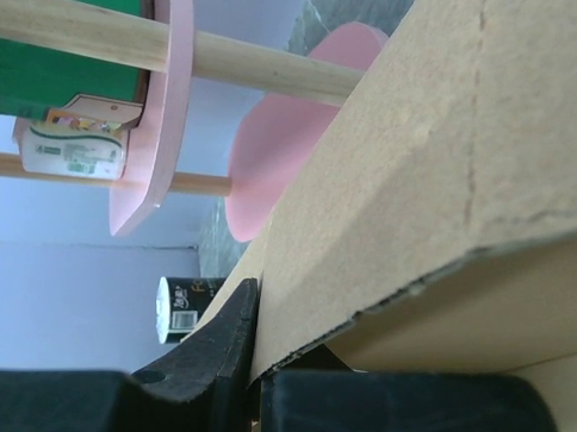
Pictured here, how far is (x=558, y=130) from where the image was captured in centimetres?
5.2

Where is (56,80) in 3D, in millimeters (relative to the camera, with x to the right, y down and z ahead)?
(-165, -97, 332)

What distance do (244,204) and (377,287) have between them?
56.7cm

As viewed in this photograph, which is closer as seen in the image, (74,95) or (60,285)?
(74,95)

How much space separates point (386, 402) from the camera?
3.2 centimetres

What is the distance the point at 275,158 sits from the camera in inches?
21.55

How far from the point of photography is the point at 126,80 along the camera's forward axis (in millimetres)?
353

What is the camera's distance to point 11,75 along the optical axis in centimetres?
31.8

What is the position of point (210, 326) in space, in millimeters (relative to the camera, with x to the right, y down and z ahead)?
(-18, 25, 104)

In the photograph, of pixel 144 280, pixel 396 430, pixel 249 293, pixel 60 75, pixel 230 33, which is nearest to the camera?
pixel 396 430

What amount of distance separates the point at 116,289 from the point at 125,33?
26.44 inches

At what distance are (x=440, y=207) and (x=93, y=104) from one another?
1.141ft

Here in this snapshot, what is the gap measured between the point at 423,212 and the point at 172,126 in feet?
0.854

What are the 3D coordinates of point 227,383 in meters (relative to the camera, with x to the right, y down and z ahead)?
(-0.010, 0.027, 0.073)

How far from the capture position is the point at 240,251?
28.11 inches

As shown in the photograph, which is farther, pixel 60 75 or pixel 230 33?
pixel 230 33

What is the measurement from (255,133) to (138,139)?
0.766 ft

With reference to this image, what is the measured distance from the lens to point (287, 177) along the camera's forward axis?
51.5 cm

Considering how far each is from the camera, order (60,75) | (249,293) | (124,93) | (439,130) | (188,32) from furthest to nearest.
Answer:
(124,93) → (60,75) → (188,32) → (249,293) → (439,130)

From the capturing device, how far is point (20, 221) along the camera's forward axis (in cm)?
81.0

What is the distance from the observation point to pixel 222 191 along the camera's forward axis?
0.683 m

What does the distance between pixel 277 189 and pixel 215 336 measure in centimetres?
44.3

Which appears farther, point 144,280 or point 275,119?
point 144,280
